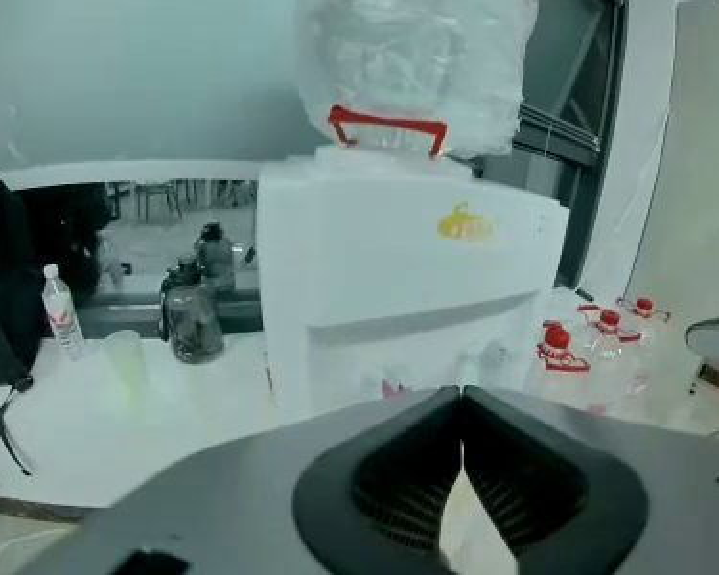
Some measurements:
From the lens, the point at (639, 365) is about 700mm away.
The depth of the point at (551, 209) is 234mm.
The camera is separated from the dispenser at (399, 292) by 213mm.
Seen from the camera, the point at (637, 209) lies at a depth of 792mm.
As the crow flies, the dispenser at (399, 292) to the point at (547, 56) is 1341mm.
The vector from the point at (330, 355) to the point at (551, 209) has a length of 251mm.
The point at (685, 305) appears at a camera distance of 649mm.
